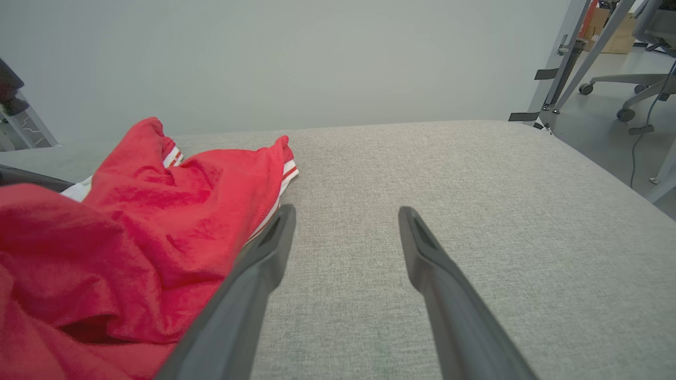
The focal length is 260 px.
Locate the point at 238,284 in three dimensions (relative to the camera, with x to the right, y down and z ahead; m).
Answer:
(-0.027, 0.026, 0.072)

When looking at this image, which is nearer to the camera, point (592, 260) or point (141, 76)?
point (592, 260)

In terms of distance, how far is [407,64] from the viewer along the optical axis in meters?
0.477

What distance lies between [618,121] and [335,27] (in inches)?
58.69

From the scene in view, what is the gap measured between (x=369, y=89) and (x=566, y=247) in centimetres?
41.1

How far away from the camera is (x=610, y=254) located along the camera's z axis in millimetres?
190

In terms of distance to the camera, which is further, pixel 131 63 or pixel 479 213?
pixel 131 63

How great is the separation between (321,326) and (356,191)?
124 millimetres

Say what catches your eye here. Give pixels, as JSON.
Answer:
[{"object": "red cloth", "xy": [132, 238]}]

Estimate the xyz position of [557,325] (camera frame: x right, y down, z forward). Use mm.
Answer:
(133, 83, 151)

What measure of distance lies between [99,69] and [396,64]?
0.585 metres

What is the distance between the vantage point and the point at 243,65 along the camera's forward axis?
1.598 feet

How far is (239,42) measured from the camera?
462mm

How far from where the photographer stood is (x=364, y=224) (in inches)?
8.31

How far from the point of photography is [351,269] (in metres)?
0.179

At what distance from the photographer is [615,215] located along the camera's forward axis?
22.4 centimetres

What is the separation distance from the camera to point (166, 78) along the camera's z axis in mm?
507

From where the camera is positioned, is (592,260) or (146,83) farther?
(146,83)
